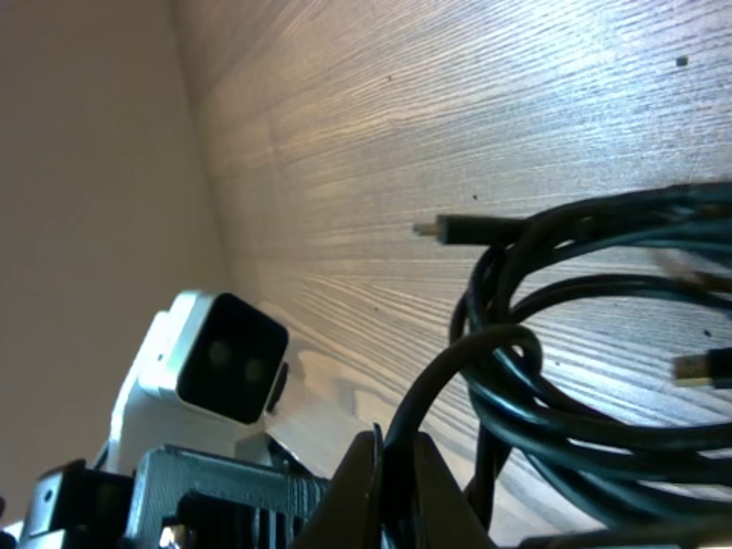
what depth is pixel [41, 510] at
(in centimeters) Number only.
14

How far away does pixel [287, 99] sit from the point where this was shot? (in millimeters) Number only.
462

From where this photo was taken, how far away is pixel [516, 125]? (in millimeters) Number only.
254

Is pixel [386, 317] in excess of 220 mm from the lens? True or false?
True

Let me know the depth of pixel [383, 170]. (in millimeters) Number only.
363

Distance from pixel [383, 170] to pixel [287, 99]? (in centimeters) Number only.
16

